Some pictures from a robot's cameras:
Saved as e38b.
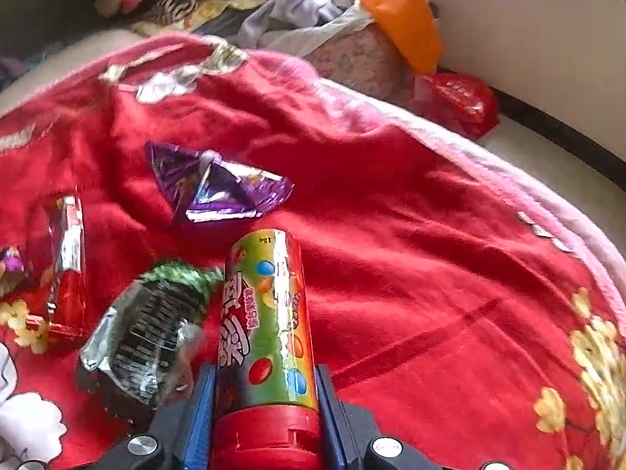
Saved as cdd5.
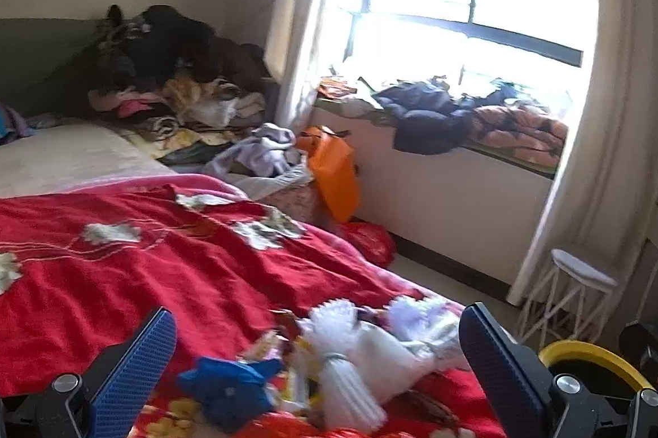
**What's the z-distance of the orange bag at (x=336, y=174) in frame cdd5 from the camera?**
approx. 1664 millimetres

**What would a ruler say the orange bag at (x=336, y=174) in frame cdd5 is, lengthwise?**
approx. 499 millimetres

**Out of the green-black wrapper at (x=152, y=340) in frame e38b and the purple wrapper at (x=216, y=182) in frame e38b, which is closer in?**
the green-black wrapper

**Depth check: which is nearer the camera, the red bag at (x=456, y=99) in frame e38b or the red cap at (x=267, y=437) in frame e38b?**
the red cap

